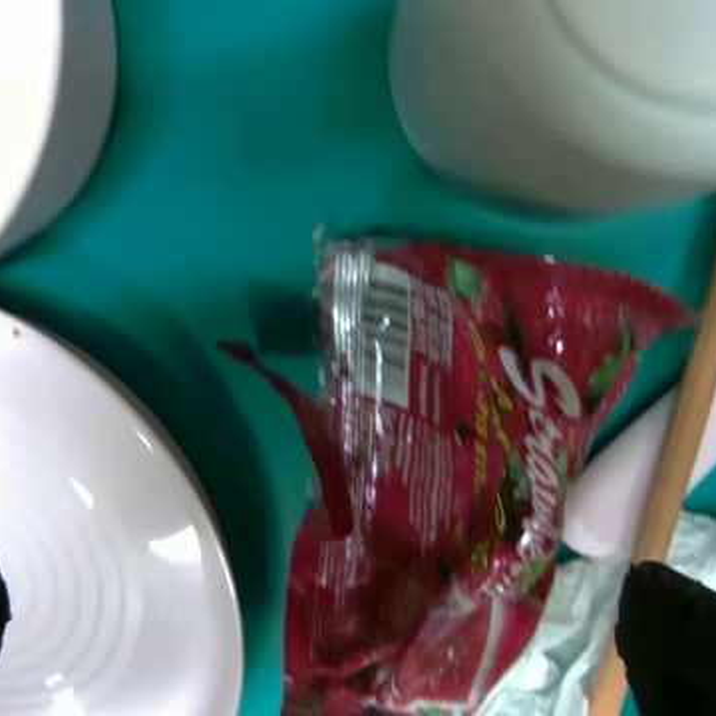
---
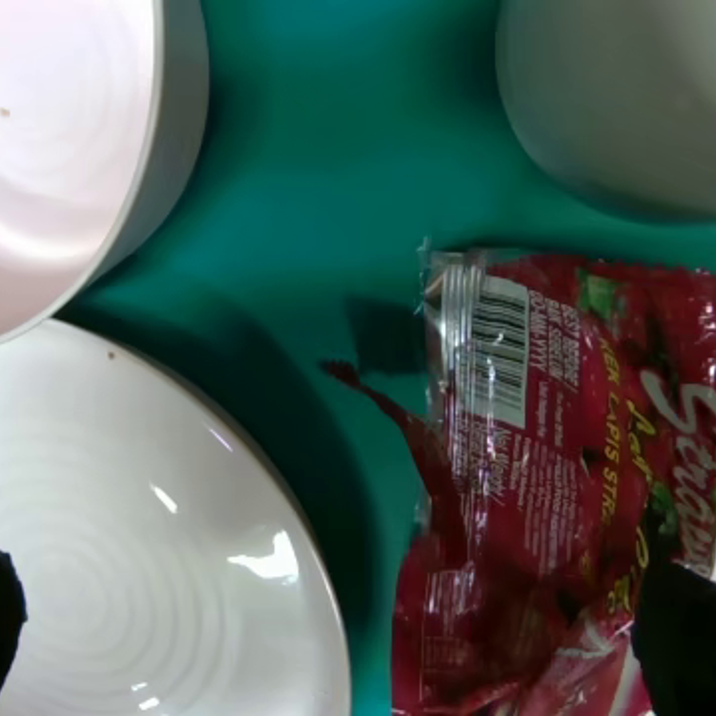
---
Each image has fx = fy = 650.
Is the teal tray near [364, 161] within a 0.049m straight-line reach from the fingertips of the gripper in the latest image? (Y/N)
N
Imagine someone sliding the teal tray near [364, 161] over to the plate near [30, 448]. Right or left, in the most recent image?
left
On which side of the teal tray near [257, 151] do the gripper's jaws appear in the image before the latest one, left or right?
right
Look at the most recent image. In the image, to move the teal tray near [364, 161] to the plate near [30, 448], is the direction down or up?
down
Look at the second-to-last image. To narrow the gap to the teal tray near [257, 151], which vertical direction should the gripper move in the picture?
up
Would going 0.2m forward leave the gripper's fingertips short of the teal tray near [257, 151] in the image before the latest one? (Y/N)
N
